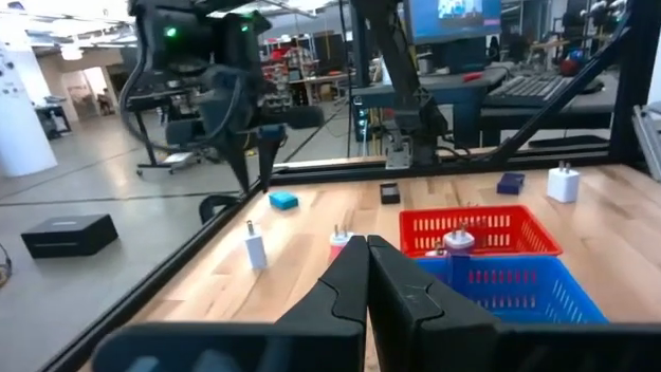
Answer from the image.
The spot at pixel 101,95 lies at roughly 488.1 centimetres from the camera.
The photo places the spot at pixel 71,105 at a depth of 480.3 centimetres.
The spot at pixel 558,220 is at a depth of 47.7 centimetres.
Between the spot at pixel 436,137 and the spot at pixel 258,309, the object deeper in the scene is the spot at pixel 436,137.
The photo places the spot at pixel 565,34 at a depth of 416.5 centimetres.
The photo places the spot at pixel 623,185 at a depth of 54.7 centimetres.
The distance separating the spot at pixel 101,95 and the spot at pixel 258,309 is roughly 568.2 centimetres.
